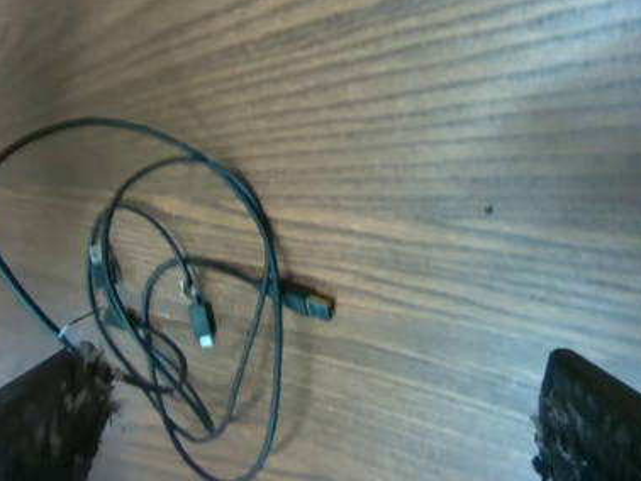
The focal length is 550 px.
**Question:** how much to nudge the hand left or right for the small plug seen at (199, 312)
[millimetres] Leave out the unit. Use signs: + is left.
**Answer:** +84

**Question:** tcp to the small plug seen at (199, 312) along the approach axis, how far
[millimetres] Leave out the unit.
**Answer:** 203

